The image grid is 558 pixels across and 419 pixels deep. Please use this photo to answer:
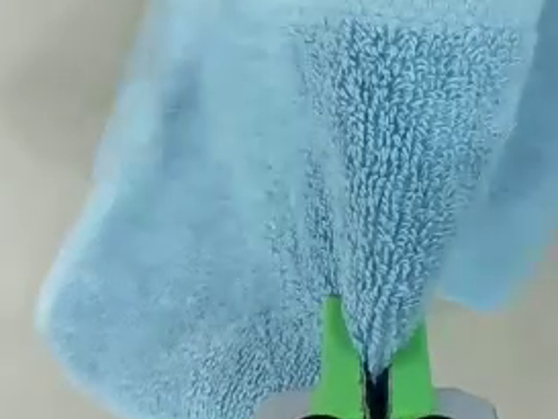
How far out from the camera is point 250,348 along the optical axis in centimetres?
22.3

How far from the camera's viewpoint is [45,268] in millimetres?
353

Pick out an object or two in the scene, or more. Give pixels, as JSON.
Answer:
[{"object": "top towel", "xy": [379, 117]}]

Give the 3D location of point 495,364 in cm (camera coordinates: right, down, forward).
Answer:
(10.0, 7.5, 33.6)

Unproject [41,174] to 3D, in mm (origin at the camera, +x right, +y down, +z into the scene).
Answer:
(-110, -14, 332)

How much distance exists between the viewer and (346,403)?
11.7cm

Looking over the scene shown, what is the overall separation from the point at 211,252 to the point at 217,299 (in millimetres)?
15

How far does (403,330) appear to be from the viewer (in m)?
0.131

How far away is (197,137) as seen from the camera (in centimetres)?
22.7

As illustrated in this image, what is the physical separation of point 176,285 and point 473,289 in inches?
4.80

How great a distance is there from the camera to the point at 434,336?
1.097 ft

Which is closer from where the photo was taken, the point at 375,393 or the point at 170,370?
the point at 375,393

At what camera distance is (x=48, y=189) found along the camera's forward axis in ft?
1.099

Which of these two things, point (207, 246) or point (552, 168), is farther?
point (552, 168)

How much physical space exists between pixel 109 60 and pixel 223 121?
0.110m

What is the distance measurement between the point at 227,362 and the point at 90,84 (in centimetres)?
14.4

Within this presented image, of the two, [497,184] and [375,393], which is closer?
[375,393]

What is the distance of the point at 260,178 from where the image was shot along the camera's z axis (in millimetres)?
203
